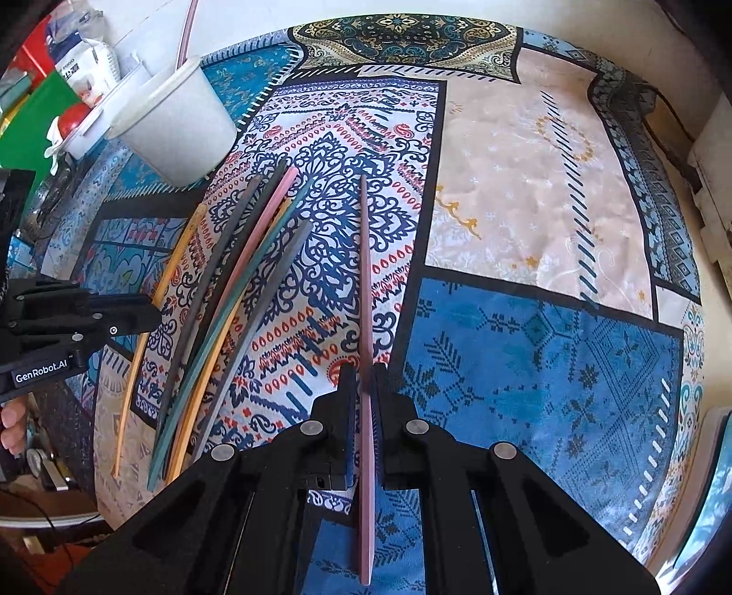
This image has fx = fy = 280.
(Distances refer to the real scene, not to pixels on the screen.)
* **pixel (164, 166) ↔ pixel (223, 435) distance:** 20.8 centimetres
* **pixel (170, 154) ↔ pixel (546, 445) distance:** 31.2 centimetres
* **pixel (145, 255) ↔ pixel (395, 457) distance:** 24.0 centimetres
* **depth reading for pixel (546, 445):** 10.5 centimetres
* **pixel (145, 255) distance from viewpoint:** 18.9 centimetres
